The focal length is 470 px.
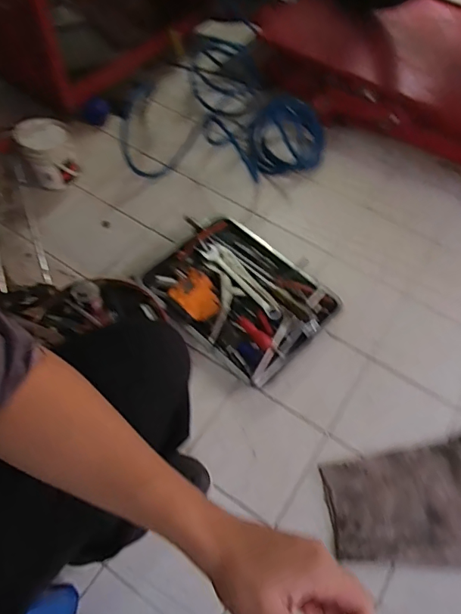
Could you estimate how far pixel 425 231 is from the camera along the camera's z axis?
3.796 ft

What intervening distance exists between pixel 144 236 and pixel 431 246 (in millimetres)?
700

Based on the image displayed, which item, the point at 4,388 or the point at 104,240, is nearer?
the point at 4,388

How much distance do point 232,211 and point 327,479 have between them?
0.664 metres

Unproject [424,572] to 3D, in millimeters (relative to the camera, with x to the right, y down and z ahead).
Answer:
(319, 437, 771)

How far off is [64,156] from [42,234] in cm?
19.2

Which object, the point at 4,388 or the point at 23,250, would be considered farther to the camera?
the point at 23,250

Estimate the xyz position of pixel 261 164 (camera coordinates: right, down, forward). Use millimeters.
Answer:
(83, -381, 1242)

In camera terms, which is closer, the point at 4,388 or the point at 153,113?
the point at 4,388

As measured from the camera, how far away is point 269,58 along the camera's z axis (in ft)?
4.630

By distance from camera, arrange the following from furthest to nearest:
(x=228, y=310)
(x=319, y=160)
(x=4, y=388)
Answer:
(x=319, y=160) → (x=228, y=310) → (x=4, y=388)

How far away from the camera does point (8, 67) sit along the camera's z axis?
3.899 feet

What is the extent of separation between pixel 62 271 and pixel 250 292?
0.421 metres

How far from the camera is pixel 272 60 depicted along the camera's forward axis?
4.562ft

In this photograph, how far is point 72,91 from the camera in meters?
1.282

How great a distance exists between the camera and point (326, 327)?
97.8cm

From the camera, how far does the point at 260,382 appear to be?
0.895m

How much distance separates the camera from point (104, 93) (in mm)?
1347

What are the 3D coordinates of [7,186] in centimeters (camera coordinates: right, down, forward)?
(-51.6, -28.1, 110.2)

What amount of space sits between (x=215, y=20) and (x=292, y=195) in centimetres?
71.9

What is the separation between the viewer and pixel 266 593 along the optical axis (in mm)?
317

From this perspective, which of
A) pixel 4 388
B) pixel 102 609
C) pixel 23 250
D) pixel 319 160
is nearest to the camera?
pixel 4 388

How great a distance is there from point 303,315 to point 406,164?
0.628 metres
